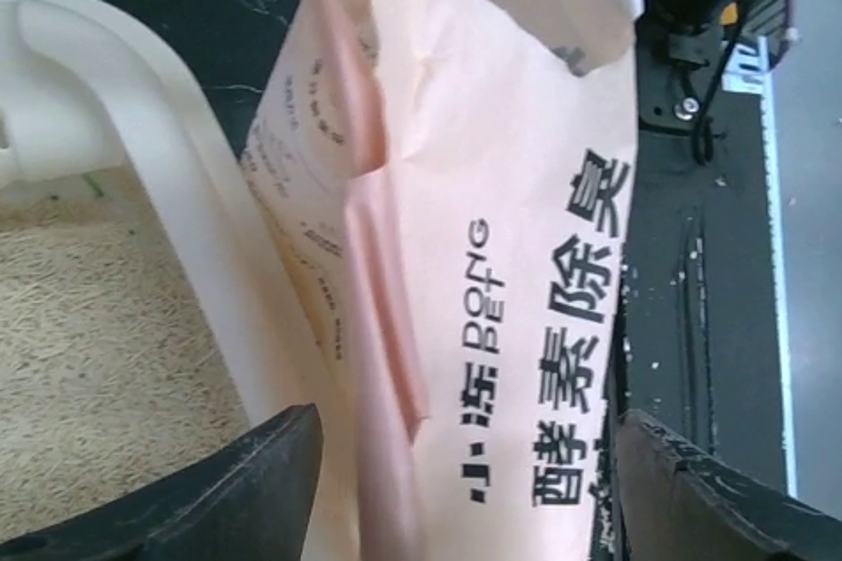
From the end effector fingertips to the bag at column 496, row 34 it is 9.1 cm.
From the end effector fingertips to the litter box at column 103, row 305 it is 24.6 cm.
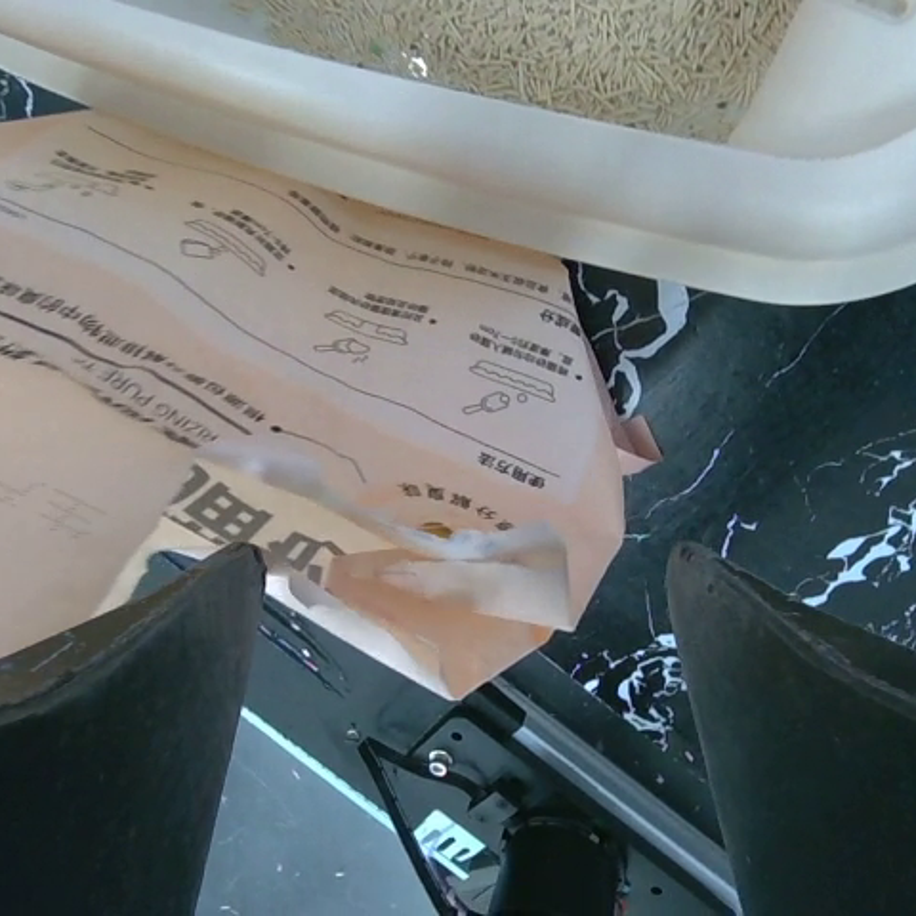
From the end effector fingertips to the litter box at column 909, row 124 it is 14.2 cm.
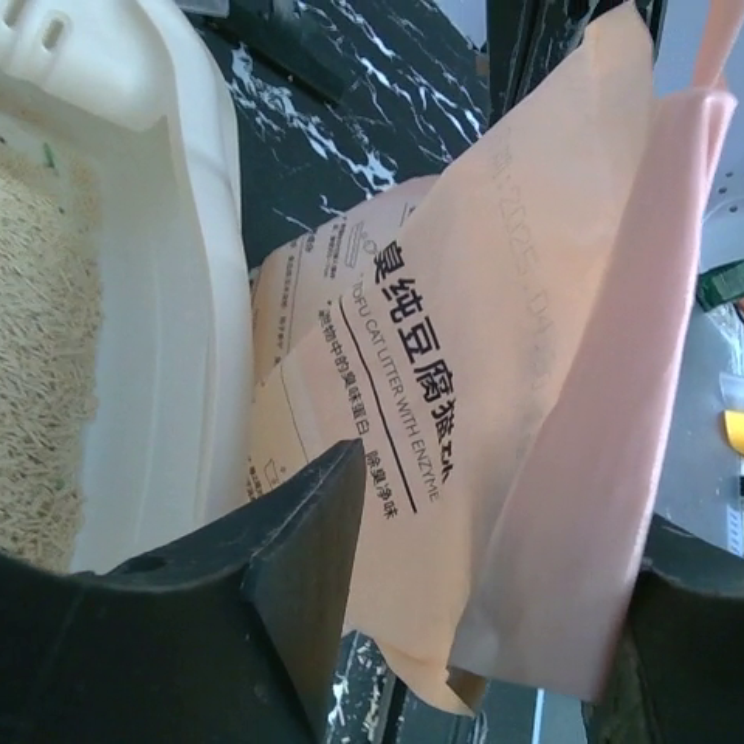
From the end effector fingertips to the litter box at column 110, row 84 it is 20.6 cm.
